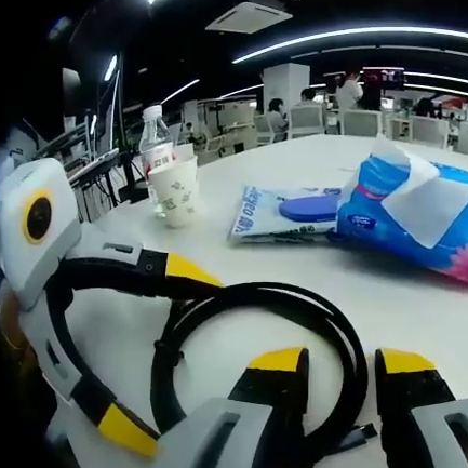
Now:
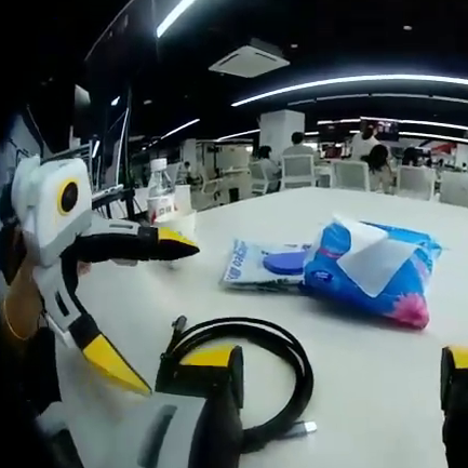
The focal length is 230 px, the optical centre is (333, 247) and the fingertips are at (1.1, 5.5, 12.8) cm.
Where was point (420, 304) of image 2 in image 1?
out of view
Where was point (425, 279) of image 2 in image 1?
out of view
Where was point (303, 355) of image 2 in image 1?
[351, 333]
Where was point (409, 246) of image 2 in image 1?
[467, 188]
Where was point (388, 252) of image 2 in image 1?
[444, 194]
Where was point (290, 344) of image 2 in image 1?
[331, 316]
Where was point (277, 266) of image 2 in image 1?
[297, 213]
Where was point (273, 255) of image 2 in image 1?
[291, 201]
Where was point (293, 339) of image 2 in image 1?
[334, 310]
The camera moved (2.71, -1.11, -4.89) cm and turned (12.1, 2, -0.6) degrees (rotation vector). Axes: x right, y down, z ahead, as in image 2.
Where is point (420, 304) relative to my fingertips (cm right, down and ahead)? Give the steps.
In image 1: out of view, so can't triangulate
Depth by eye ≈ 19.8 cm
Right of the camera ≈ 8.1 cm
Down from the camera ≈ 5.3 cm
From the fingertips = (right, down, depth) − fingertips = (8.1, 5.3, 19.8) − (1.1, 5.5, 12.8) = (7.0, -0.2, 7.0) cm
Between the fingers? no
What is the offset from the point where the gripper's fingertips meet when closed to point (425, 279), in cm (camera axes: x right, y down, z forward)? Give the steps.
In image 1: out of view, so can't triangulate
Depth by eye ≈ 20.6 cm
Right of the camera ≈ 8.8 cm
Down from the camera ≈ 3.1 cm
From the fingertips = (right, down, depth) − fingertips = (8.8, 3.1, 20.6) − (1.1, 5.5, 12.8) = (7.7, -2.4, 7.8) cm
Between the fingers? no
